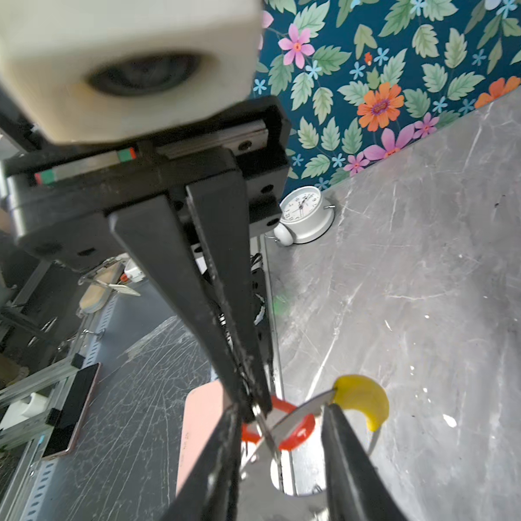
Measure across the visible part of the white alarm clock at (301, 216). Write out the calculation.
Real size ~ 12.1 cm
Edge pixels: (277, 238), (323, 198)
Size in the image = sqrt((323 - 277)**2 + (238 - 198)**2) = 61 px
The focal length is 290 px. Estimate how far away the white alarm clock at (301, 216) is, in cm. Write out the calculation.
Depth = focal length * real size / size in the image = 290 * 12.1 / 61 = 57.5 cm
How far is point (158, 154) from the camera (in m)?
0.105
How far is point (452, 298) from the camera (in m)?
0.393
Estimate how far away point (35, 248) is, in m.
0.093
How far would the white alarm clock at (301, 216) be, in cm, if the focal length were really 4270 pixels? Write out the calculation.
Depth = focal length * real size / size in the image = 4270 * 12.1 / 61 = 847.0 cm
